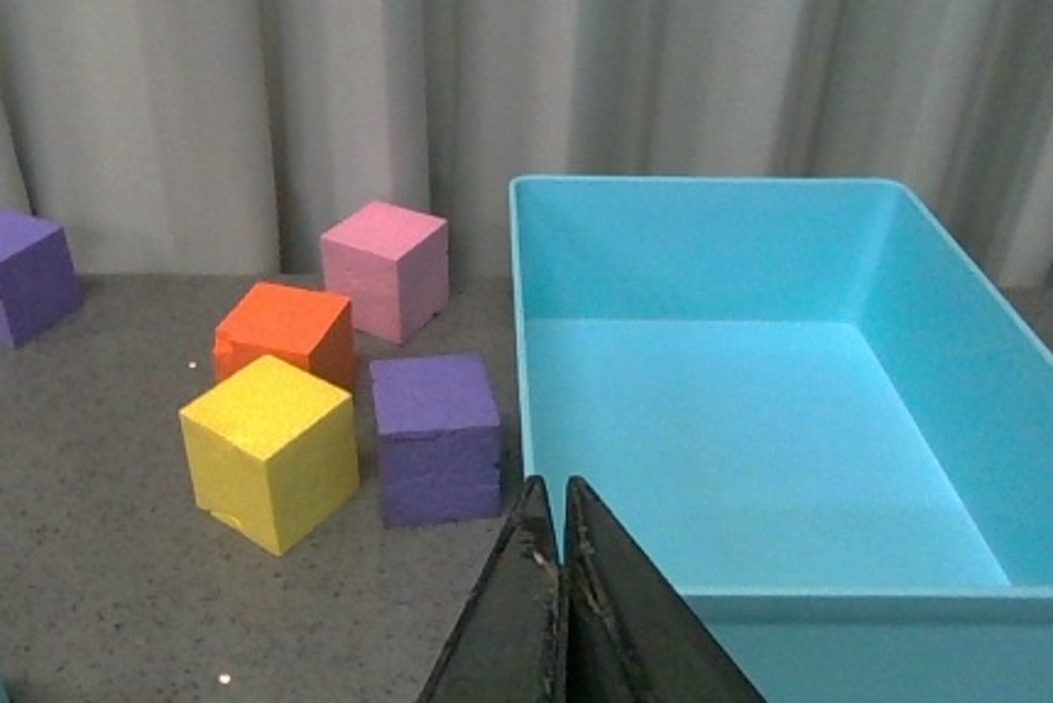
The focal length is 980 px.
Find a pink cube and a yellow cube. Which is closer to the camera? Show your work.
Pink cube: at (385, 258), depth: about 60.6 cm
Yellow cube: at (270, 437), depth: about 44.6 cm
Depths: 44.6 < 60.6
Closer to the camera: yellow cube
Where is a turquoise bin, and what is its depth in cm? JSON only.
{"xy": [907, 522], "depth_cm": 48.4}
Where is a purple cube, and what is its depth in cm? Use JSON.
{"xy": [3, 265], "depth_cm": 60.2}
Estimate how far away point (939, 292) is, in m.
0.536
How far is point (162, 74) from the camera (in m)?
0.629
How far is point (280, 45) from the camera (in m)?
0.659
